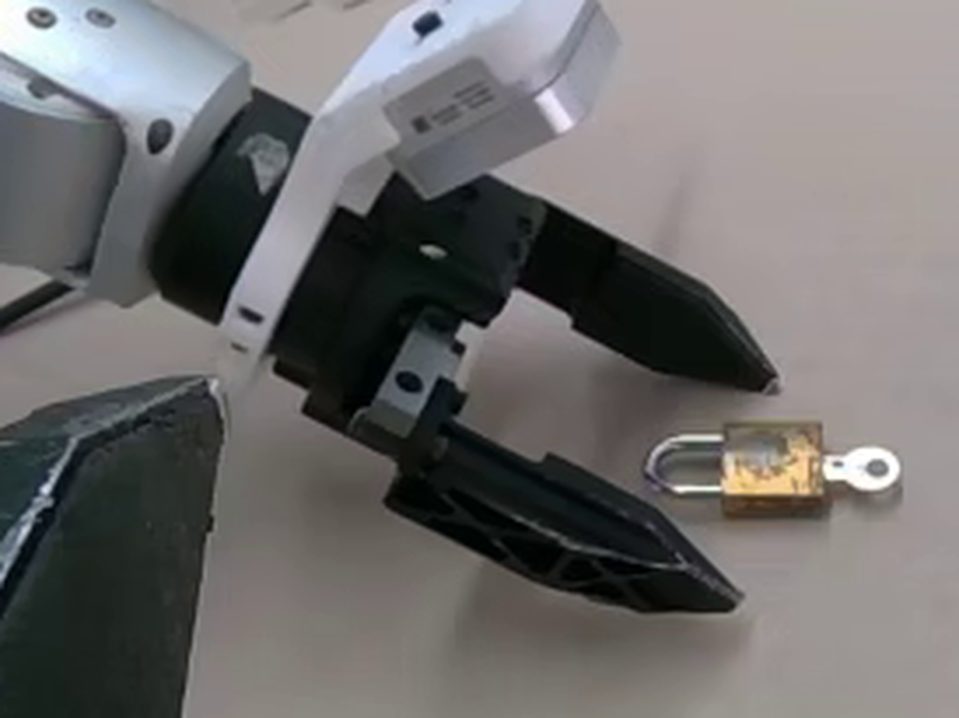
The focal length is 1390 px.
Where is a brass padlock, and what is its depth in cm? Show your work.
Position in the image: (764, 467)
Opposite edges: (645, 469), (901, 469)
Span in the image = 901 - 645 = 256 px
Physical span: about 5.8 cm
Distance = focal length * physical span / span in the image = 1390 * 5.8 / 256 = 31.5 cm
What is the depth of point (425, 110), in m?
0.253
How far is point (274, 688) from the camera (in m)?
0.290
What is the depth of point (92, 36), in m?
0.277
